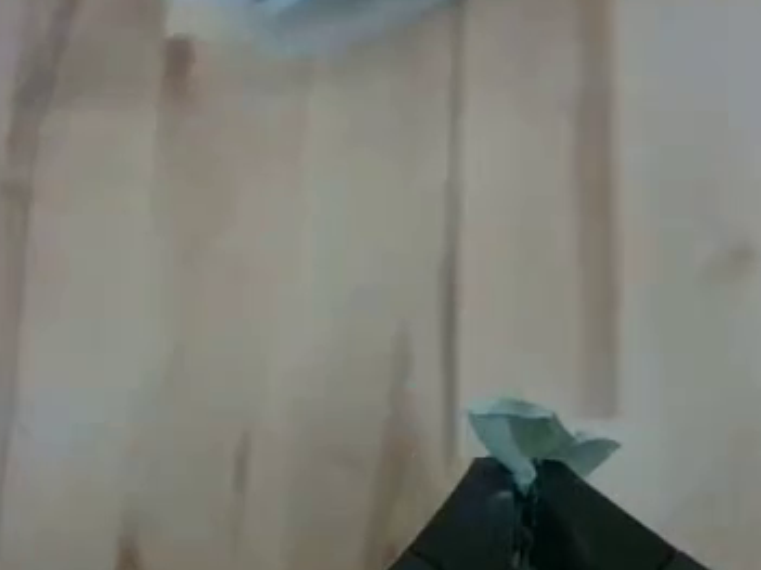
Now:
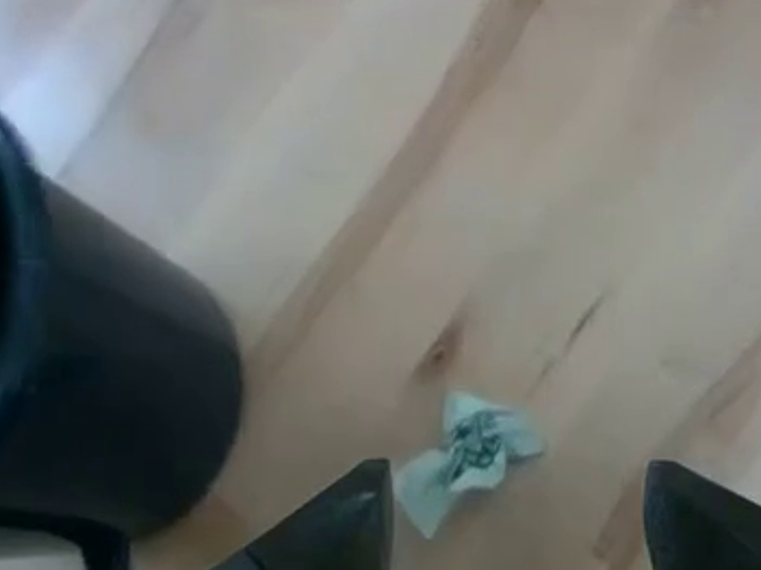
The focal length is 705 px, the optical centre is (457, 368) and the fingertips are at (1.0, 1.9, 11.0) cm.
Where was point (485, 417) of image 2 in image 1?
out of view
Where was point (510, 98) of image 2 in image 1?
[53, 288]
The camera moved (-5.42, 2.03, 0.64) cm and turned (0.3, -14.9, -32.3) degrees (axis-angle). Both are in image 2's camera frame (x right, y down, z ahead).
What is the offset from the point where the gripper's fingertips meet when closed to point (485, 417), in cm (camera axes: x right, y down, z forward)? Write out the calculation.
Match in image 1: out of view, so can't triangulate
Depth by eye ≈ 20.4 cm
Right of the camera = (x − centre x) × depth / focal length = (485 − 457) × 20.4 / 705 = 0.8 cm
Down from the camera = (y − centre y) × depth / focal length = (417 − 368) × 20.4 / 705 = 1.4 cm
From the fingertips = (right, down, depth) − fingertips = (0.8, 1.4, 20.4) − (1.0, 1.9, 11.0) = (-0.2, -0.5, 9.4) cm
Between the fingers? no
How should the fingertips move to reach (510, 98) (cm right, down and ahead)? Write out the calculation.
Match in image 1: (53, 288)
Lens distortion: small
Corrected for the turn = (53, 288) rotated by (-0.3, 14.9, 32.3) degrees = (352, 161)
Parallax in x = 352 − 510 = -158 px
Pixels from centre = 352 − 457 = -105 px
Depth = (focal length × move right − pixels from centre × move ahead) / parallax = (705 × (-5.42) − (-105) × 0.64) / (-158) = (-3821.1 − (-67.2)) / (-158) = -3753.9 / (-158) = 23.8 cm
Right of the camera = (x − centre x) × depth / focal length = (510 − 457) × 23.8 / 705 = 1.8 cm
Down from the camera = (y − centre y) × depth / focal length = (98 − 368) × 23.8 / 705 = -9.1 cm
From the fingertips = (right, down, depth) − fingertips = (1.8, -9.1, 23.8) − (1.0, 1.9, 11.0) = (0.8, -11.0, 12.8) cm
Between the fingers? no
